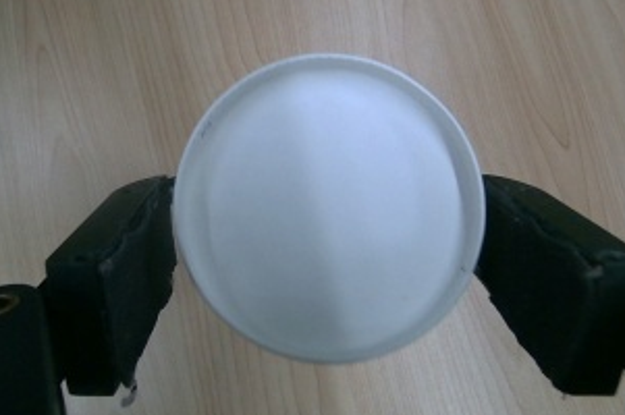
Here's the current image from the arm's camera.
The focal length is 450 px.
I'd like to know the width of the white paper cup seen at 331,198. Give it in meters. The true width of the white paper cup seen at 331,198 is 0.059 meters.
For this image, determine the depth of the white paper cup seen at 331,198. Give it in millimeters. The white paper cup seen at 331,198 appears at a camera distance of 87 millimeters.
